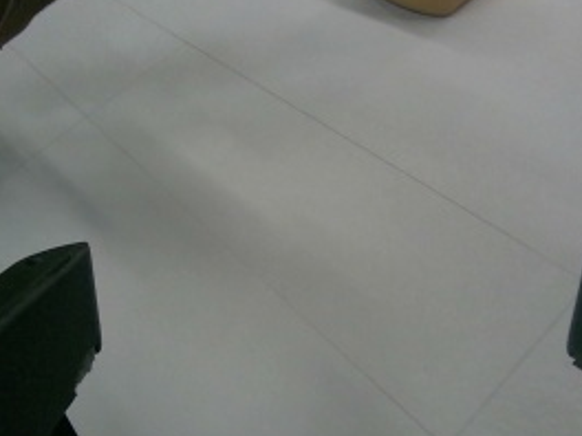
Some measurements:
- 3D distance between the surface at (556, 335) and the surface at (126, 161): 25.4 cm
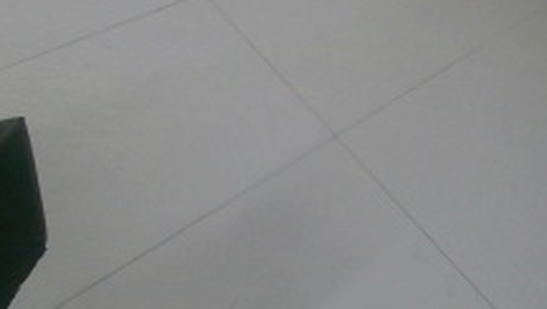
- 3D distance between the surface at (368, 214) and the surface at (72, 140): 11.3 cm
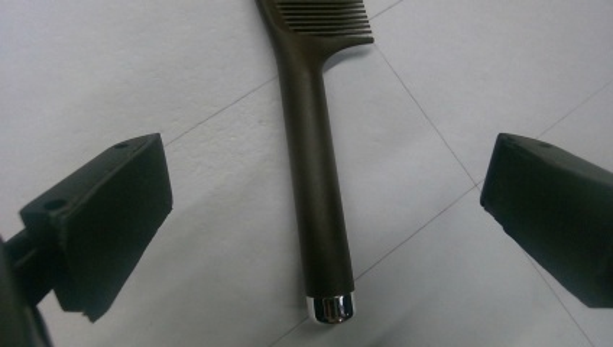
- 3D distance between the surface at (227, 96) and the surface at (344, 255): 8.5 cm
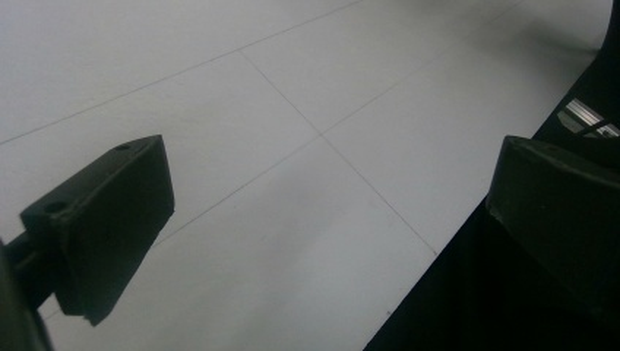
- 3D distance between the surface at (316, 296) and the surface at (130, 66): 18.6 cm
